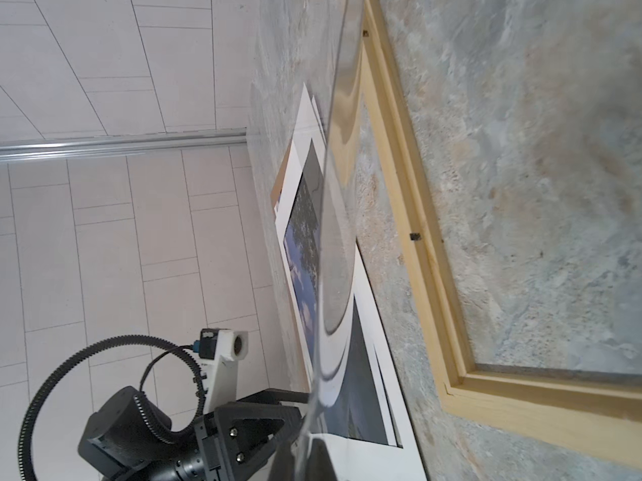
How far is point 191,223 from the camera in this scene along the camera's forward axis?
2.838 ft

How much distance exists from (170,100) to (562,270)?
827 millimetres

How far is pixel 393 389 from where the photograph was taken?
290 millimetres

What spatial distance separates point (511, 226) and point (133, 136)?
36.18 inches

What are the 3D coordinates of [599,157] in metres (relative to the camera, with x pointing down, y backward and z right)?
(-0.027, -0.126, 0.098)

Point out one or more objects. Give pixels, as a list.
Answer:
- clear sheet (338,149)

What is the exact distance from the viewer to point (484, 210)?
7.00 inches

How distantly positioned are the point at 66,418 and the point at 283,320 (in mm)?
511

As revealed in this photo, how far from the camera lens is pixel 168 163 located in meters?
0.886

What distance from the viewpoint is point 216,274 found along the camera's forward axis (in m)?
0.850

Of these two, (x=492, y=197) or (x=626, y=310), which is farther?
(x=492, y=197)

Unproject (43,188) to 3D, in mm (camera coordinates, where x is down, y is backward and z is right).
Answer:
(-116, -790, -662)

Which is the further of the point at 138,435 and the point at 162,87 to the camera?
the point at 162,87

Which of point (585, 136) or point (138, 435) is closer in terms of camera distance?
point (585, 136)

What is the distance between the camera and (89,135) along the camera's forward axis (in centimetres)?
81.1

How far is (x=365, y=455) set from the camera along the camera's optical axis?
364mm

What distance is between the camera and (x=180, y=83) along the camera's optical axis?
734mm

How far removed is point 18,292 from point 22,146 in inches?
12.48
